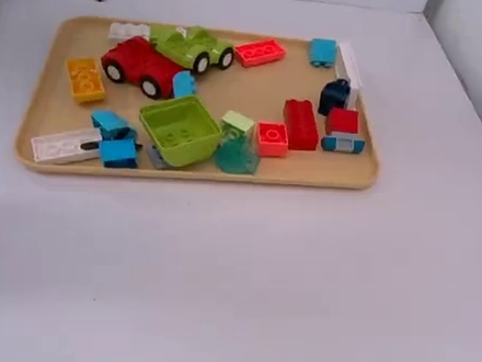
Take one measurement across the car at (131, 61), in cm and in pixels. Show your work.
Physical size ≈ 8.2 cm
Opposite edges: (108, 51), (173, 79)
Size in pixels = √((173 - 108)² + (79 - 51)²) = 71 px
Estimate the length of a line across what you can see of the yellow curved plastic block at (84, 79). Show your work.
Physical size ≈ 3.2 cm
Opposite edges: (70, 82), (100, 76)
Size in pixels = √((100 - 70)² + (82 - 76)²) = 31 px
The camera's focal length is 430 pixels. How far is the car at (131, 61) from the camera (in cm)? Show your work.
Depth = focal length · physical size / size in pixels = 430 · 8.2 / 71 = 49.7 cm
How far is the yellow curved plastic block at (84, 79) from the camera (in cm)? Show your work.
Depth = focal length · physical size / size in pixels = 430 · 3.2 / 31 = 44.4 cm
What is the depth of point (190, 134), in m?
0.453
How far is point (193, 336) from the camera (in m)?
0.351
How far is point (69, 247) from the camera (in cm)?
37.7
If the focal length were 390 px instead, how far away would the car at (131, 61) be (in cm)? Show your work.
Depth = focal length · physical size / size in pixels = 390 · 8.2 / 71 = 45.0 cm
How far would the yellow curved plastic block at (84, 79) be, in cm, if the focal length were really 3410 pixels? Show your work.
Depth = focal length · physical size / size in pixels = 3410 · 3.2 / 31 = 352.0 cm
